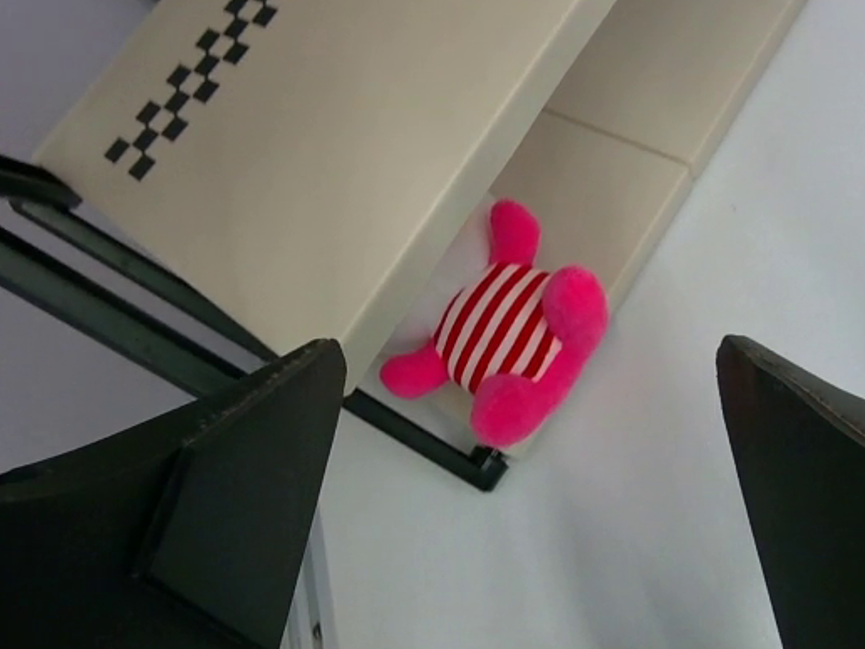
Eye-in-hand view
### Does the end effector need a leftward or rightward shift to align with the magenta striped doll at column 502, row 324?
left

### Determine if the end effector, advanced 30 centimeters along its pointing direction, would still be short of the magenta striped doll at column 502, row 324.
No

